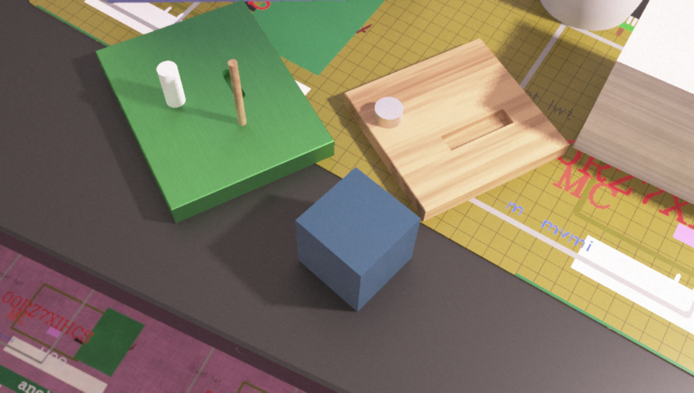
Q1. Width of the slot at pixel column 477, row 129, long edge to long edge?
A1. Roughly 11 millimeters.

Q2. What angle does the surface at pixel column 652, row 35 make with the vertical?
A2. Roughly 90°.

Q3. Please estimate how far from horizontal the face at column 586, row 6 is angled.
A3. Roughly 83°.

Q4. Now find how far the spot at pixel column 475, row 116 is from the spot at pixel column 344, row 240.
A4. Roughly 120 millimeters.

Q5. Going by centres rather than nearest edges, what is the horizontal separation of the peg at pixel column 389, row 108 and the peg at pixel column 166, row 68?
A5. Roughly 115 millimeters.

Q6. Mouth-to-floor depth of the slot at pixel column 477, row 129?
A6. Roughly 5 millimeters.

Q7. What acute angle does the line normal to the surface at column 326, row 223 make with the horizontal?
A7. Roughly 90°.

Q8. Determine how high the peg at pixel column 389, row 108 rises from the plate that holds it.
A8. Roughly 8 millimeters.

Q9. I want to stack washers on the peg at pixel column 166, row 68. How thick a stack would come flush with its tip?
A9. Roughly 25 millimeters.

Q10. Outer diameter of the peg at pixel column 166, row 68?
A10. Roughly 10 millimeters.

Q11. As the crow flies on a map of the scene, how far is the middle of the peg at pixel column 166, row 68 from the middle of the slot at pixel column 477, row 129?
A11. Roughly 163 millimeters.

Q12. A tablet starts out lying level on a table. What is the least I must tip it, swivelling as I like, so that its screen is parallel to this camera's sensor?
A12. Roughly 31°.

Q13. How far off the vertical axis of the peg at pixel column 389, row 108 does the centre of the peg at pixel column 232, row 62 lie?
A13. Roughly 78 millimeters.

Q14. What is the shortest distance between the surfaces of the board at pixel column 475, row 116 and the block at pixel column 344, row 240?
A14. Roughly 19 millimeters.

